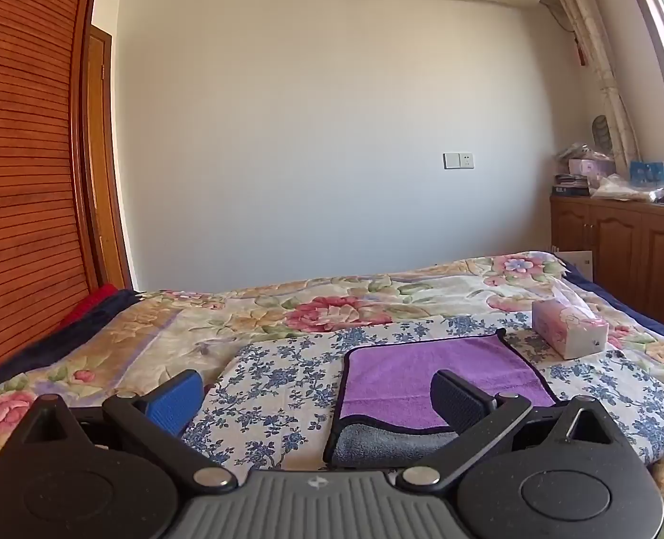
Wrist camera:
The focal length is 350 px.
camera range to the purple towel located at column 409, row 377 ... 498 millimeters
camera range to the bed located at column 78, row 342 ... 656 millimeters
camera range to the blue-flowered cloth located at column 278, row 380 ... 541 millimeters
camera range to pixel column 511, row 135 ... 1757 millimeters
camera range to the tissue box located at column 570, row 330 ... 464 millimeters
